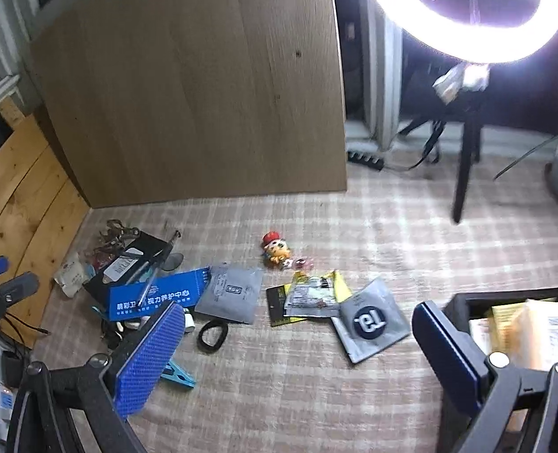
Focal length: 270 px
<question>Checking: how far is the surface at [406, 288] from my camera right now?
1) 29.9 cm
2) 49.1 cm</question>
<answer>1</answer>
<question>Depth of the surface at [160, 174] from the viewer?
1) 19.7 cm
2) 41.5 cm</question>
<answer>2</answer>
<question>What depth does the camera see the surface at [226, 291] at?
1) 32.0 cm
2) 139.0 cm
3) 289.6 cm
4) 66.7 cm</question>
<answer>1</answer>
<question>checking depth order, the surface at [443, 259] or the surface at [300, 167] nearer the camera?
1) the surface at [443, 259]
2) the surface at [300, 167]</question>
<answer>1</answer>
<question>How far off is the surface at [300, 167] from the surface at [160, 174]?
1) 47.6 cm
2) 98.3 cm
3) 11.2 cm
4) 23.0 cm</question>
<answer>4</answer>
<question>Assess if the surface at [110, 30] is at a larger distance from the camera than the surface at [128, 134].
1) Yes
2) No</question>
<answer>2</answer>
